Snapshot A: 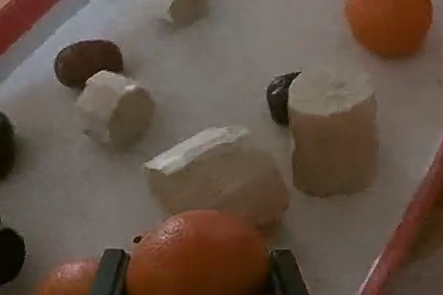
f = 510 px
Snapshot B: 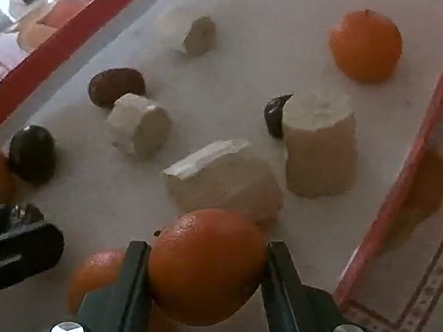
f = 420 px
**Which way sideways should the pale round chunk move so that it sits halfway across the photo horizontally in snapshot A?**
left

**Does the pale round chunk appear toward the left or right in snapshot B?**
right

